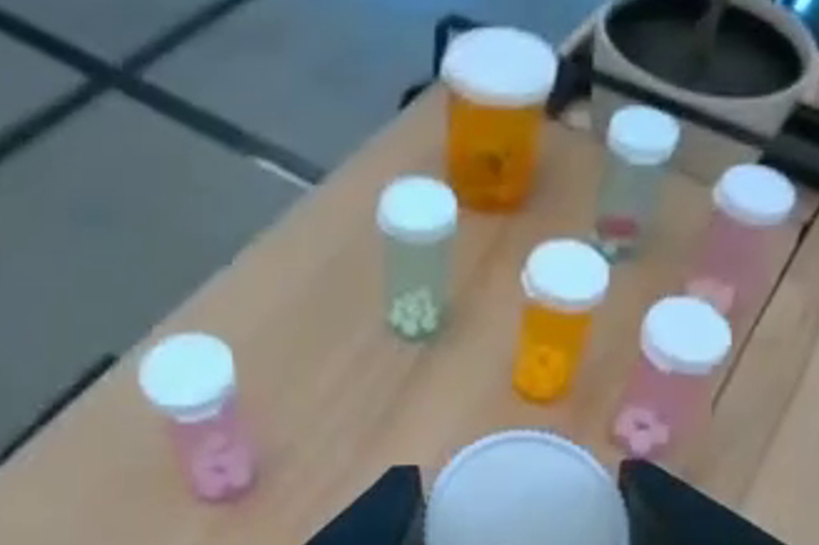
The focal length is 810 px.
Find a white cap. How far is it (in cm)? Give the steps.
Pixel: (500, 63)
Endpoints: (440, 67), (558, 67)
Size in the image = 558 - 440 = 118 px
Actual size ≈ 4.7 cm
Distance = focal length × actual size / size in the image = 810 × 4.7 / 118 = 32.3 cm
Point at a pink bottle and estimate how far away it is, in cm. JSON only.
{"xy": [186, 371], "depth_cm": 23.3}
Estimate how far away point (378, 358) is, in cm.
31.5
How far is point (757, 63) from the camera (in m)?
0.494
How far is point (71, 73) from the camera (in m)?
2.097
